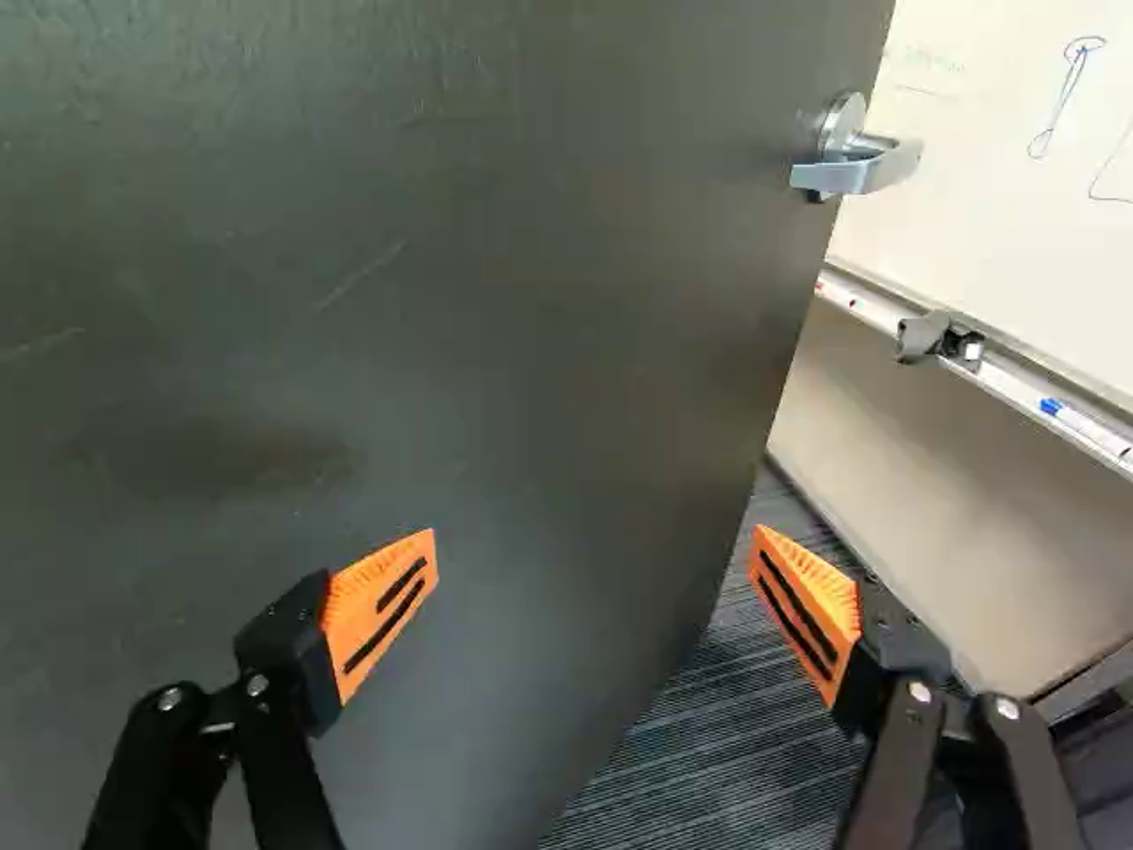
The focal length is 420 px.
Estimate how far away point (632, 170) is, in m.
0.217
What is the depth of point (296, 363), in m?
0.144
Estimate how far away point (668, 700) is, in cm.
93.0
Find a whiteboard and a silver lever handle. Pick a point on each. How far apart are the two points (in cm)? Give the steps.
Whiteboard: pixel (1009, 231), depth: about 63.7 cm
Silver lever handle: pixel (859, 163), depth: about 29.5 cm
Offset across the image: about 48.3 cm
Depth offset = 63.7 - 29.5 = 34.2 cm
Straight-line distance = sqrt(offset across the image^2 + depth offset^2) = sqrt(48.3^2 + 34.2^2) = 59.2 cm
